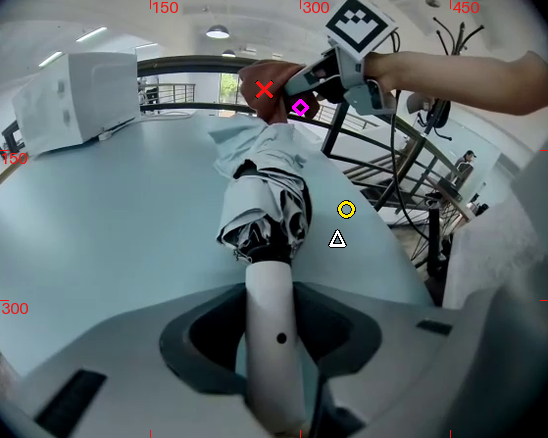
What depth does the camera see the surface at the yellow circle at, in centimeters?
22.0

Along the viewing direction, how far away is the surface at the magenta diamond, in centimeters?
22.9

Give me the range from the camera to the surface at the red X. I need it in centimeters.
20.7

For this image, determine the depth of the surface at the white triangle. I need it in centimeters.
17.2

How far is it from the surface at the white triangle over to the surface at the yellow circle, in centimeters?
7.2

